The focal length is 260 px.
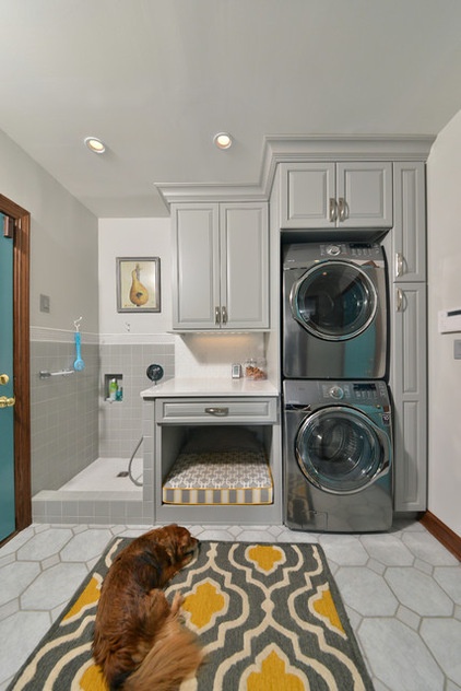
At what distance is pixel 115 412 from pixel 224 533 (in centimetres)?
155

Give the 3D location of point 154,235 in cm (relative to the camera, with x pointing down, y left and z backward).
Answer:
(-111, 77, -261)

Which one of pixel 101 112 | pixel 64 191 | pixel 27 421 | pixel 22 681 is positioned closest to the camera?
pixel 22 681

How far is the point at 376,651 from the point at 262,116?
2.54 m

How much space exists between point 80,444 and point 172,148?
7.91 ft

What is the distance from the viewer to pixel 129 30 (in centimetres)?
107

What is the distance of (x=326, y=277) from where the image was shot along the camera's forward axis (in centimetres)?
165

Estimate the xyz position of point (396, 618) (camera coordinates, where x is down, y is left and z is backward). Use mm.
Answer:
(1160, -704, -1101)

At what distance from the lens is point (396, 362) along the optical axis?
1.64 metres

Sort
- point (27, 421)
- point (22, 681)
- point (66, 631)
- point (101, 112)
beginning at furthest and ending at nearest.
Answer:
point (27, 421) → point (101, 112) → point (66, 631) → point (22, 681)

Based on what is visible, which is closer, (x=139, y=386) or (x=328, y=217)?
(x=328, y=217)

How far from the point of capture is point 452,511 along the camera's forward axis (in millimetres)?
1467

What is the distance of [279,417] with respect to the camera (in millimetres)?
1657

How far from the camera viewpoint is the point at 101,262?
8.53 feet

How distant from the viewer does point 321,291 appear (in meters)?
1.66

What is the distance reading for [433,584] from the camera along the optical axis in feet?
4.13

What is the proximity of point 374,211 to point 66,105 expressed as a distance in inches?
73.9

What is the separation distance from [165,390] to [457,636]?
1.73m

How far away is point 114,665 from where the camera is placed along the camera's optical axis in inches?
32.9

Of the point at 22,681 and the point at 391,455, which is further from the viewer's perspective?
the point at 391,455

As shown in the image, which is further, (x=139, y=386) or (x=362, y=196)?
(x=139, y=386)

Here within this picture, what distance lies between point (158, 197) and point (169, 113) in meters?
0.86

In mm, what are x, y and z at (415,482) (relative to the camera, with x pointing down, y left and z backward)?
(874, -1180, -1647)
